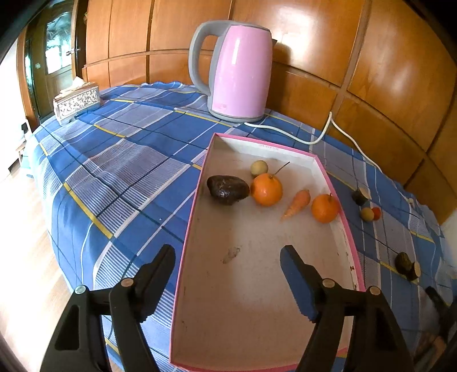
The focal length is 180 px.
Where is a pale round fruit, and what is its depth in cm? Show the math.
Pixel: (259, 168)
Edge pixels: (250, 171), (267, 164)
Span in the image = √((267 − 250)² + (171 − 164)²) = 18 px
Real span ≈ 2.6 cm
Distance = focal length × real span / span in the image = 180 × 2.6 / 18 = 26.0 cm
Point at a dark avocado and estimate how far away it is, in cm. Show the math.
Pixel: (228, 189)
Edge pixels: (208, 190), (250, 190)
Span in the image = 250 − 208 = 42 px
Real span ≈ 4.8 cm
Distance = focal length × real span / span in the image = 180 × 4.8 / 42 = 20.6 cm
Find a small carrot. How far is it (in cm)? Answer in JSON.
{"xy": [297, 204], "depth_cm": 21.7}
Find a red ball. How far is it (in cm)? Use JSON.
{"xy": [376, 212], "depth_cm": 24.5}
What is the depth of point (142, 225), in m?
0.180
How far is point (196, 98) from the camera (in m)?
0.478
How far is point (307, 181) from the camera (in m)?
0.273
